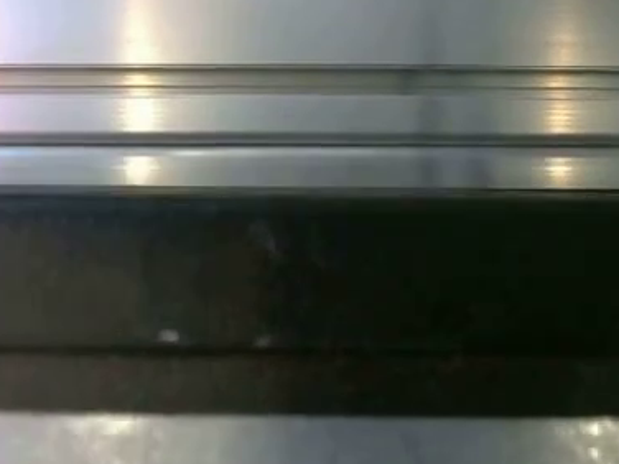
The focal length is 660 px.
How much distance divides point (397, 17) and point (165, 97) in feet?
0.265

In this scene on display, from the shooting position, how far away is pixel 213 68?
0.212 metres

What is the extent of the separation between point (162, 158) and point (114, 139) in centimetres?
1.7

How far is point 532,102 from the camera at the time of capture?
0.214 metres

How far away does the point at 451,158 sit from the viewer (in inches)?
8.59

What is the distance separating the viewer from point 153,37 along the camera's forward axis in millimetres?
209

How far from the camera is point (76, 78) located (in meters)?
0.212

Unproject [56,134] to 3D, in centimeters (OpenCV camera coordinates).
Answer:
(-8.3, -3.2, 21.3)

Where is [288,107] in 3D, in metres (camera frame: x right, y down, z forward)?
(-0.007, -0.041, 0.214)

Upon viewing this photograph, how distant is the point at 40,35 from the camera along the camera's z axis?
0.684 ft

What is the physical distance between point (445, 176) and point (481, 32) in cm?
4.9

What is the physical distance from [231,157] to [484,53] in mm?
91

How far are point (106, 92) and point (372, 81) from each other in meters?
0.088

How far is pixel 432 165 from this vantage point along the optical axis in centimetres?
21.9

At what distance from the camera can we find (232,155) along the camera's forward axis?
0.718ft

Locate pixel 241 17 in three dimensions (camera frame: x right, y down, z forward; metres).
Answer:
(-0.022, -0.070, 0.209)

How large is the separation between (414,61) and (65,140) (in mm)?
118

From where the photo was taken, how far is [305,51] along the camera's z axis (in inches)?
8.29
